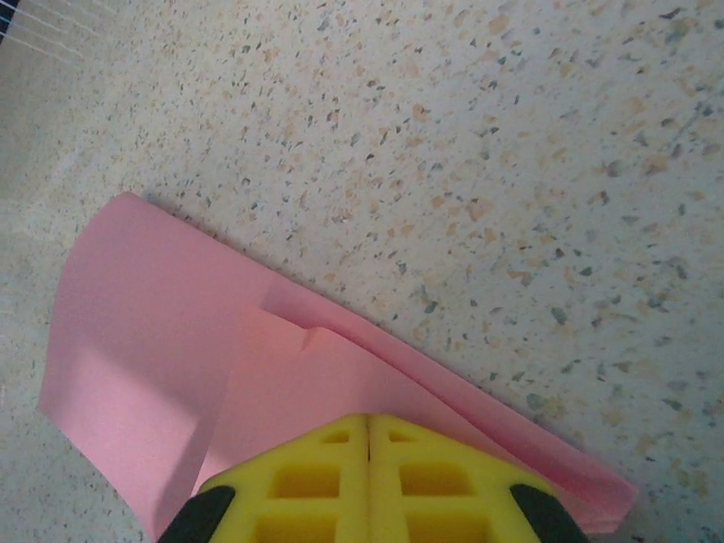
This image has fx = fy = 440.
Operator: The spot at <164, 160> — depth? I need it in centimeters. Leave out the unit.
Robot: 18.6
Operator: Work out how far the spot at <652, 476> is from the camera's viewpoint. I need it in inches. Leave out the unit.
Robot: 2.6
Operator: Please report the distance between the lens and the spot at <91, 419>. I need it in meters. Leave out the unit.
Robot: 0.169
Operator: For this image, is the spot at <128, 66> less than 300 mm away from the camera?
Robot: Yep
